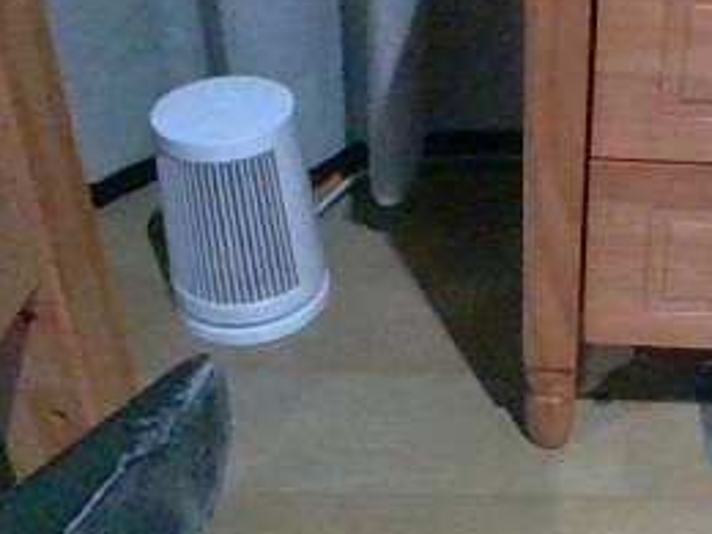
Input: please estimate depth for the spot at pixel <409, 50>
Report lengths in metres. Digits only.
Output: 0.873
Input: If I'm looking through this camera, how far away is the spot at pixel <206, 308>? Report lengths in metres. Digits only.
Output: 0.907
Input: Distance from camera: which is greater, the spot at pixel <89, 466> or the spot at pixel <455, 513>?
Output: spot at pixel <455, 513>
